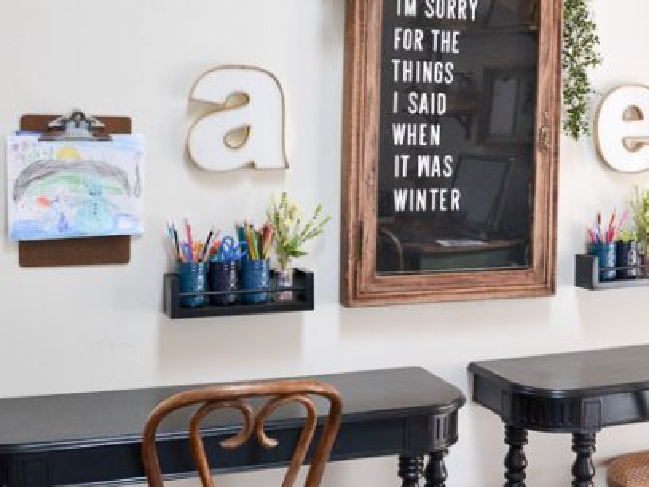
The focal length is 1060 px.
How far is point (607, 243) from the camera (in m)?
3.109
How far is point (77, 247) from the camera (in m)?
2.510
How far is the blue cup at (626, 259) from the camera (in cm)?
313.5
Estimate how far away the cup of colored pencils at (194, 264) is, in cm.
255.5
